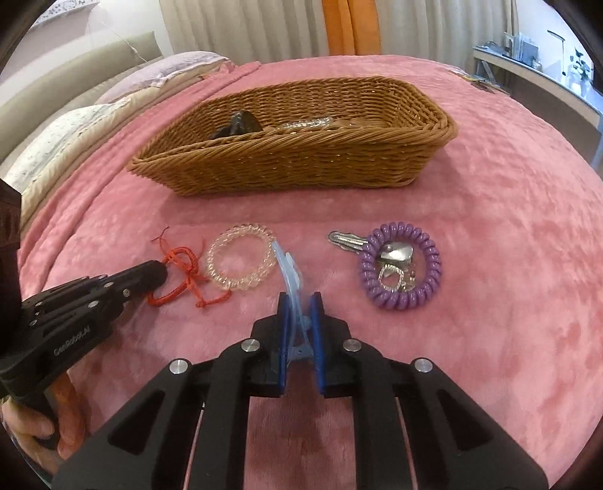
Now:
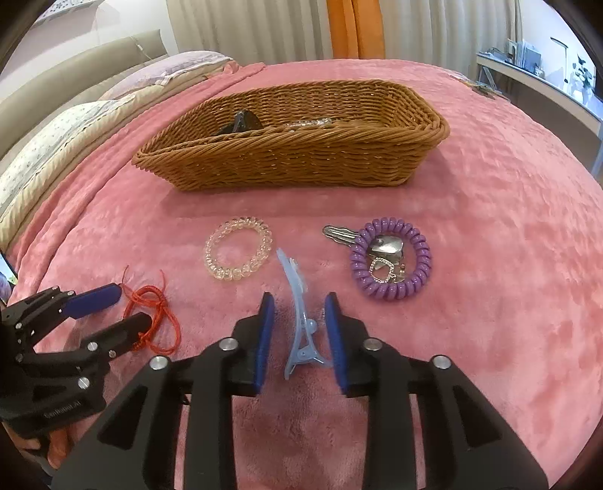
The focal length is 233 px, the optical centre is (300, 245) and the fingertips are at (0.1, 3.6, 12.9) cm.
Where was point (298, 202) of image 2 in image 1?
[301, 207]
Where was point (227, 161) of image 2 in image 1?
[226, 165]
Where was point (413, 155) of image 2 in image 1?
[420, 156]
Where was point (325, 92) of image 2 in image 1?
[325, 90]
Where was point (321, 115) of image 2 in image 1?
[321, 114]
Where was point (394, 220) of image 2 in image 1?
[403, 225]
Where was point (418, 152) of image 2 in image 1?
[425, 153]
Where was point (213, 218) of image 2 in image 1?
[214, 225]
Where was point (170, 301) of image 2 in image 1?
[172, 315]
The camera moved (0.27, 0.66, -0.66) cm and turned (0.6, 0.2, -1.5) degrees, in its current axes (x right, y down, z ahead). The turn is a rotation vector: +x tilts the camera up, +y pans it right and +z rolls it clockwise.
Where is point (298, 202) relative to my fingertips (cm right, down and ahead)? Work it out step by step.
Match in image 1: (301, 207)
Lens distortion: small
Without the rotation = (301, 207) rotated by (-0.6, -0.2, 1.5) degrees = (301, 210)
Disparity in y = 210 − 202 = 8 px, too small to triangulate
Depth ≈ 18.2 cm
Right of the camera = (x − centre x) × depth ÷ focal length = (298 − 300) × 18.2 ÷ 233 = -0.2 cm
Down from the camera = (y − centre y) × depth ÷ focal length = (202 − 245) × 18.2 ÷ 233 = -3.4 cm
Offset = (right, down, depth) − fingertips = (-0.2, -3.4, 18.2) − (0.1, 3.6, 12.9) = (-0.3, -7.0, 5.3) cm
Is that point where the fingertips would close? no
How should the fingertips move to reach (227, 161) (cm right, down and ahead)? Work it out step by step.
Match in image 1: (226, 165)
Lens distortion: small
Without the rotation = (226, 165) rotated by (-0.6, -0.2, 1.5) degrees = (227, 166)
Disparity in y = 166 − 161 = 5 px, too small to triangulate
Depth ≈ 17.4 cm
Right of the camera ≈ -5.9 cm
Down from the camera ≈ -6.8 cm
Offset = (right, down, depth) − fingertips = (-5.9, -6.8, 17.4) − (0.1, 3.6, 12.9) = (-6.0, -10.4, 4.5) cm
Is that point where the fingertips would close? no
